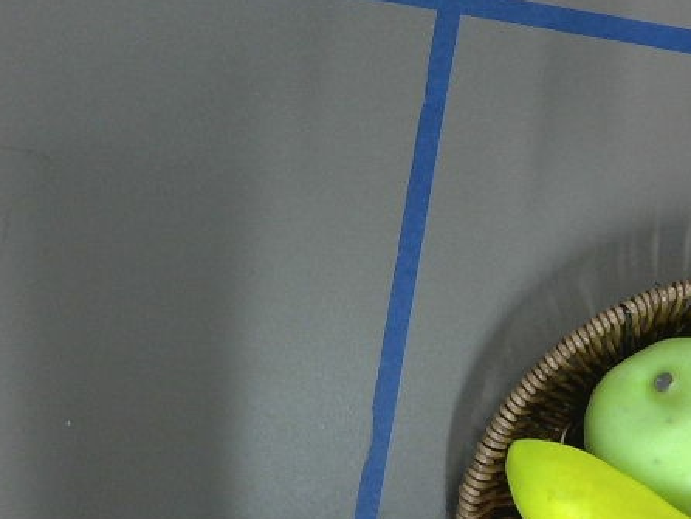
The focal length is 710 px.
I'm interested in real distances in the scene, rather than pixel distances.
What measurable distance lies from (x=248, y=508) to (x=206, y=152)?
0.517 ft

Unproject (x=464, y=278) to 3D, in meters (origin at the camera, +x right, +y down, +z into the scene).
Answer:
(0.052, 0.008, 0.310)

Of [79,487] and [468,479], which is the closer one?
[468,479]

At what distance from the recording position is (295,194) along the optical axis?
0.30 meters

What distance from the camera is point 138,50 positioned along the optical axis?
0.29m

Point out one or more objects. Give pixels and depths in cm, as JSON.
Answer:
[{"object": "wicker basket", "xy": [487, 498], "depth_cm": 28.8}]

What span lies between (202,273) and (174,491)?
0.10 meters

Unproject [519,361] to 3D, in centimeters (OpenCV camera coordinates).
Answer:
(7.7, 4.5, 31.6)

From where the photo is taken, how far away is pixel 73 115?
29.9 centimetres

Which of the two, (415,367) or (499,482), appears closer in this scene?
(499,482)

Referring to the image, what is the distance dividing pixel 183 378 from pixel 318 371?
5.8 centimetres

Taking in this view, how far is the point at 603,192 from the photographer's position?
11.98 inches

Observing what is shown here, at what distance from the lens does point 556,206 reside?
0.30 meters

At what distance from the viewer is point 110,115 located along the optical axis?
299 millimetres

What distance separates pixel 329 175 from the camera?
0.993ft

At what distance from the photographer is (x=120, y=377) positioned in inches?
12.45

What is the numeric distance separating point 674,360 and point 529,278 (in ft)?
0.22
